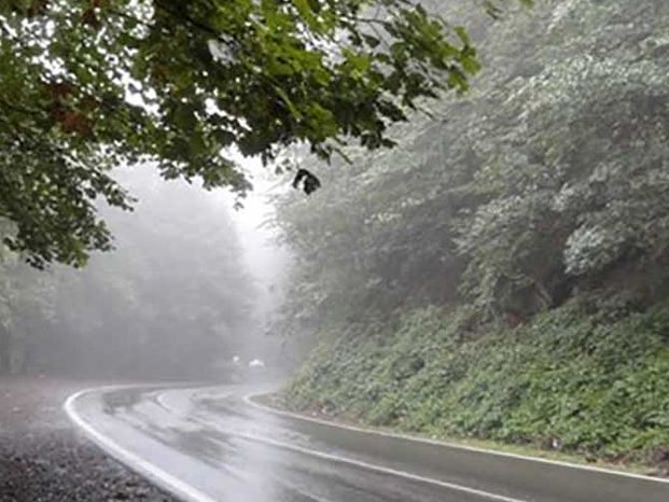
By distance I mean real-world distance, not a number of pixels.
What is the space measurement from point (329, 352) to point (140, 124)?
20.8 meters

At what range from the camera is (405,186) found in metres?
21.3

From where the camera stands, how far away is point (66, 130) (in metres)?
3.90

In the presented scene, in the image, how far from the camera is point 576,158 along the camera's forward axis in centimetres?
1477

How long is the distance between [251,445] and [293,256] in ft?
69.6

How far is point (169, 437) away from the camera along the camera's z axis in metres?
12.8

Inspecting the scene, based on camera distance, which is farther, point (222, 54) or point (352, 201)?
point (352, 201)

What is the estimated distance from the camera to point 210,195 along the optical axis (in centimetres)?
5696

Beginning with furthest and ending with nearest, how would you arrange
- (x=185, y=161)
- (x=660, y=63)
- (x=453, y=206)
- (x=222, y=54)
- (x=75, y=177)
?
(x=453, y=206), (x=660, y=63), (x=75, y=177), (x=185, y=161), (x=222, y=54)

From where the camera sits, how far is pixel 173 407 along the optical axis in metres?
19.5

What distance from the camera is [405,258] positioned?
25259 millimetres

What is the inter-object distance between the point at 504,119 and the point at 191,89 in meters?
14.1

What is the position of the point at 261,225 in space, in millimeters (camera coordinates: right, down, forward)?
(-2848, -964, 27874)

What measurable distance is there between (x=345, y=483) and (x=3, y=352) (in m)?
36.5

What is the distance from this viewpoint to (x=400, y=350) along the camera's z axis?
21396mm

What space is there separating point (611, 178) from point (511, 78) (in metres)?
5.18

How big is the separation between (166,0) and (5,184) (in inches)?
187

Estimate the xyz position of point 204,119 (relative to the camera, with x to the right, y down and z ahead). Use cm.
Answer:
(-80, -80, 440)

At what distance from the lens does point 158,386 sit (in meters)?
31.4

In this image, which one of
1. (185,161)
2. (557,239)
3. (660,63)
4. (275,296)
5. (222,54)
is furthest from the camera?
(275,296)

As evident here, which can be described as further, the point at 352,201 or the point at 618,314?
the point at 352,201

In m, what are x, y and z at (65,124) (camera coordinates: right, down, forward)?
(-1.47, -0.69, 3.87)
